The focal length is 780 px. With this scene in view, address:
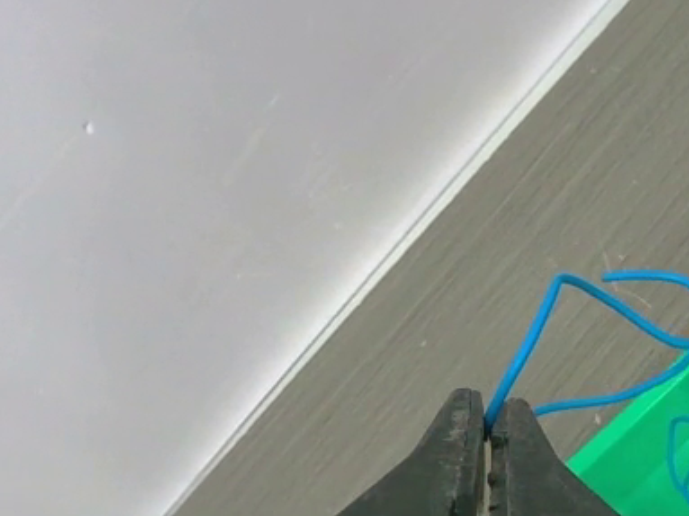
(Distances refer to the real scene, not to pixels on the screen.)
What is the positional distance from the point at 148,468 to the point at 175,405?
0.06 meters

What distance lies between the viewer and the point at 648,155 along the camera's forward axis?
0.52 meters

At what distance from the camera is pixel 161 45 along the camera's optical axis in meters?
0.46

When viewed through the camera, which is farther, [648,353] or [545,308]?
[545,308]

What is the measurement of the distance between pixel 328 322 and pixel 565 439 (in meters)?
0.22

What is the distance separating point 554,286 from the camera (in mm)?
506

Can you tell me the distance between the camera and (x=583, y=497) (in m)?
0.09

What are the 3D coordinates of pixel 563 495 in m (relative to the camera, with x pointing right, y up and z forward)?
(0.026, -0.029, 0.089)

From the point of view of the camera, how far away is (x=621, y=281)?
19.27 inches

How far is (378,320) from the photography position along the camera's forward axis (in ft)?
1.94

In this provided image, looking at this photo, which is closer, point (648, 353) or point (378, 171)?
point (648, 353)

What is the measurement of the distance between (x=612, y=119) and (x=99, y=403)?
16.13 inches

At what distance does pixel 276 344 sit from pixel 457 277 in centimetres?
15.1

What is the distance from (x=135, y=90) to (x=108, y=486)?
11.73 inches

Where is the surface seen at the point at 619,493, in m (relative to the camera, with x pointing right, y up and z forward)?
(0.154, -0.132, 0.410)

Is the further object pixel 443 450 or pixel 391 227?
pixel 391 227

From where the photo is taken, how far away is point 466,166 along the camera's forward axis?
606 mm

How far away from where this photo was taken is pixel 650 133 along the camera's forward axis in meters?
0.52

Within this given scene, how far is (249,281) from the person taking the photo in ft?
1.88

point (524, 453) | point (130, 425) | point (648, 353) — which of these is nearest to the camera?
point (524, 453)

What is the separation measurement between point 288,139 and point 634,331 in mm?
256

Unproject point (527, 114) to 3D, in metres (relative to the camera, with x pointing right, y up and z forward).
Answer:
(0.142, 0.111, 0.595)

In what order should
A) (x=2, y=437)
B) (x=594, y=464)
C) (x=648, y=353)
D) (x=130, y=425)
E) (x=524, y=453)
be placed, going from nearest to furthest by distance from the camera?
1. (x=524, y=453)
2. (x=594, y=464)
3. (x=648, y=353)
4. (x=2, y=437)
5. (x=130, y=425)
